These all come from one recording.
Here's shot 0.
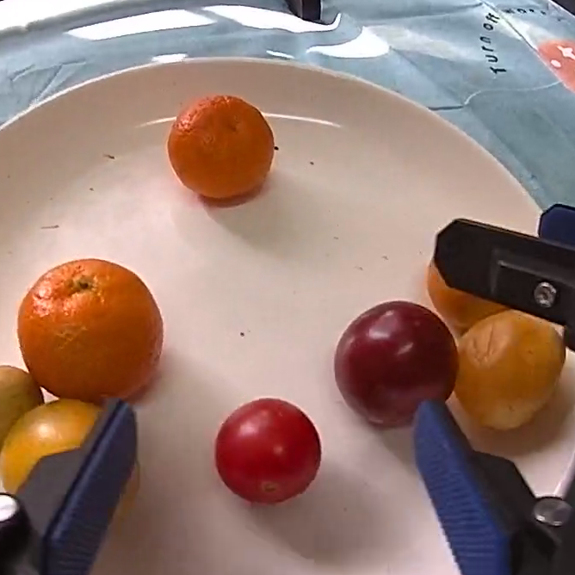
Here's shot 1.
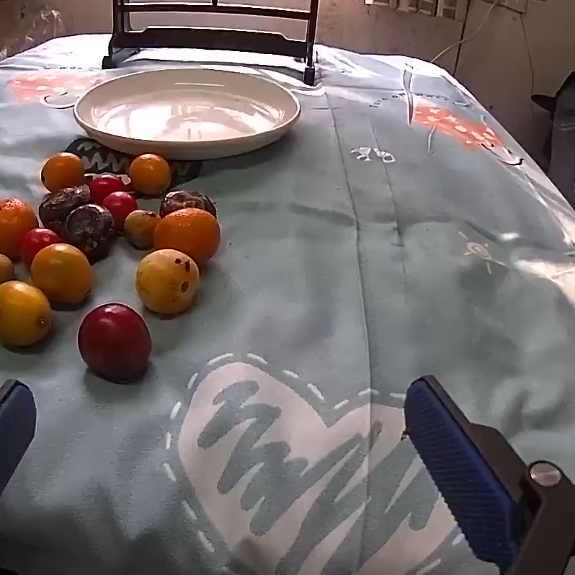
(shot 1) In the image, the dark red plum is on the left.
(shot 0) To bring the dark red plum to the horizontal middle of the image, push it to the left.
